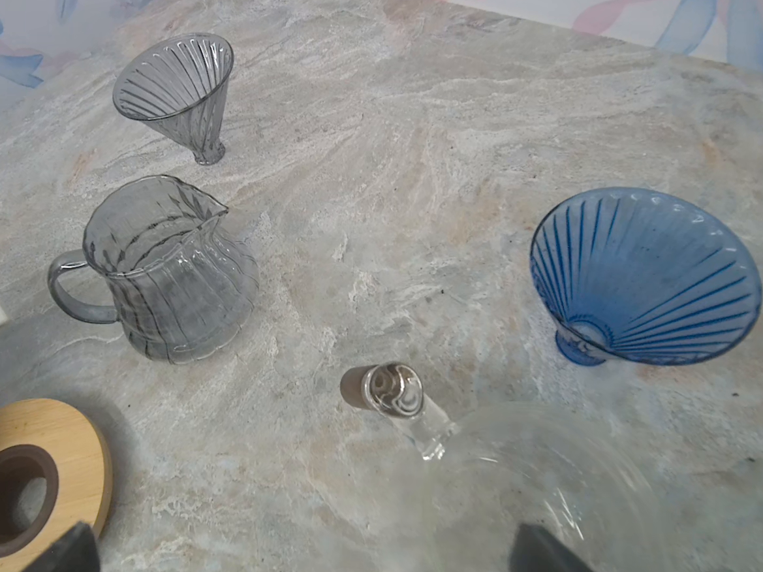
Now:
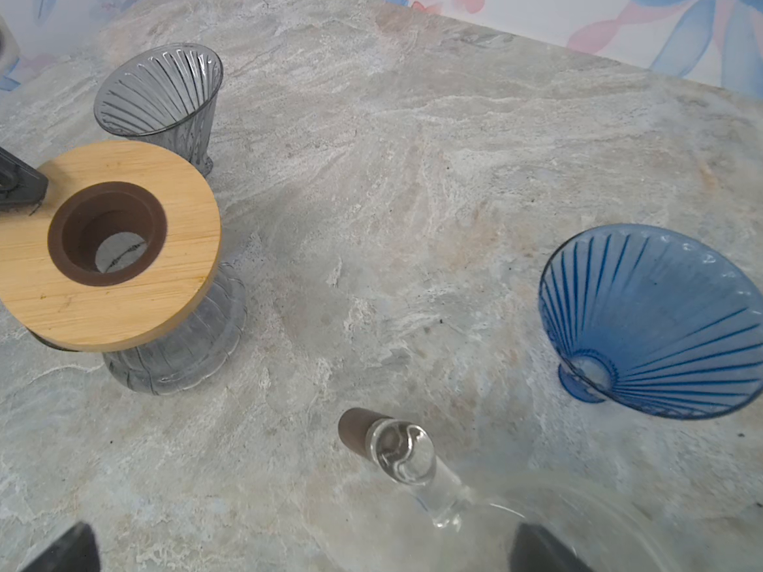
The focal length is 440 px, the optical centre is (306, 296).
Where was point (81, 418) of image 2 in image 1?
[101, 384]
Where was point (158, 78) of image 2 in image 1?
[173, 66]
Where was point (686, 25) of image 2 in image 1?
[690, 1]
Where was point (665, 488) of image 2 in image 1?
[658, 445]
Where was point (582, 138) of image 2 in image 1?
[585, 115]
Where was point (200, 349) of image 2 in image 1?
[211, 316]
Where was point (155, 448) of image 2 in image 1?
[170, 411]
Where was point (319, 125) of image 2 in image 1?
[327, 111]
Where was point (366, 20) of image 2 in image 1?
[374, 9]
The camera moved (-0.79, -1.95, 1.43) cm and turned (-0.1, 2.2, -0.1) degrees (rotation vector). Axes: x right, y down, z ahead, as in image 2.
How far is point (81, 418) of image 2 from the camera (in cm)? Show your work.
In image 1: (101, 384)
Lens distortion: small, but non-square pixels can throw off triangulation
Estimated depth ~ 31.3 cm
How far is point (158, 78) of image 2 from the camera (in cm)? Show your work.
In image 1: (173, 66)
Lens distortion: small, but non-square pixels can throw off triangulation
Estimated depth ~ 39.0 cm
